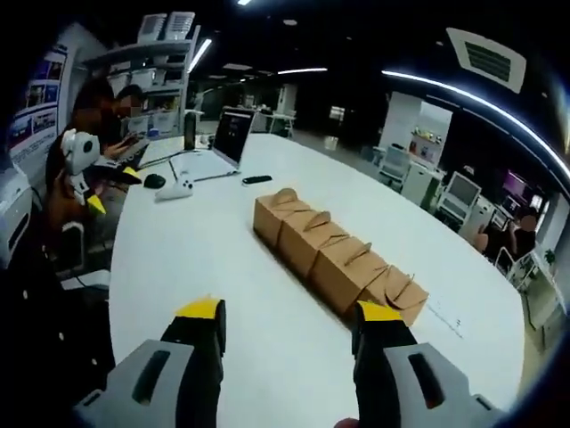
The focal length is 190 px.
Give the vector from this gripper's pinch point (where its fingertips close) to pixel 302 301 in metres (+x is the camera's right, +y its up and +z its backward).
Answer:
(0.012, -0.096, -0.176)

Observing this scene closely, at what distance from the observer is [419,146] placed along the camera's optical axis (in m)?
2.923

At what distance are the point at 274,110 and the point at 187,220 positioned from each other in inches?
233.22

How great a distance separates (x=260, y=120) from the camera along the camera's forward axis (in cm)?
527.1

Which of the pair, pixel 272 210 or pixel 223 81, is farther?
pixel 223 81

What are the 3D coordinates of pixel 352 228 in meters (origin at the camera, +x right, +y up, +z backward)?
(0.184, -0.040, -0.528)

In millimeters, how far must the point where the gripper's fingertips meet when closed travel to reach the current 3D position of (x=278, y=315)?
183

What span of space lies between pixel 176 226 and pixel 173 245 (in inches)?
2.82

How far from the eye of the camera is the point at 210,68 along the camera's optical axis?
407.8cm

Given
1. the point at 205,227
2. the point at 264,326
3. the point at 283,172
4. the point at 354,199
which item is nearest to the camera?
the point at 264,326

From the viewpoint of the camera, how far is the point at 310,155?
1166 millimetres

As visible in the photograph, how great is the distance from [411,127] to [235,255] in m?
5.238

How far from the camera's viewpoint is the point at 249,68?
4381mm

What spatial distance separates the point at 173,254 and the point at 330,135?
5478 millimetres

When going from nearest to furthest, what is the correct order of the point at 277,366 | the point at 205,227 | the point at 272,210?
the point at 277,366 < the point at 272,210 < the point at 205,227

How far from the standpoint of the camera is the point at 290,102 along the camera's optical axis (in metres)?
5.134

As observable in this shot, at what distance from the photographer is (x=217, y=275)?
31.8 cm

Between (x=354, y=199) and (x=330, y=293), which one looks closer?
(x=330, y=293)

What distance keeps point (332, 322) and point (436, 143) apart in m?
3.992

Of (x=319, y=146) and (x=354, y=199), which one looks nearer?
(x=354, y=199)

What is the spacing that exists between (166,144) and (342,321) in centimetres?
142.2

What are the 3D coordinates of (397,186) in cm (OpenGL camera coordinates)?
(191.0, 49.6, -290.2)

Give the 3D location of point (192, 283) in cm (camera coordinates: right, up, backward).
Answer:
(-17.2, -12.1, -28.9)

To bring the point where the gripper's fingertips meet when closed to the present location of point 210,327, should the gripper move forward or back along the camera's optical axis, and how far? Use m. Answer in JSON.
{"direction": "back", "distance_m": 0.056}

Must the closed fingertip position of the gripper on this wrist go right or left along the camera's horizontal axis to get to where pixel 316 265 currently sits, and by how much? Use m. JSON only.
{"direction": "right", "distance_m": 0.036}

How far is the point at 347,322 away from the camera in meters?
0.275

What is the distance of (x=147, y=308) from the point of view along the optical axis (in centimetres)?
21.7
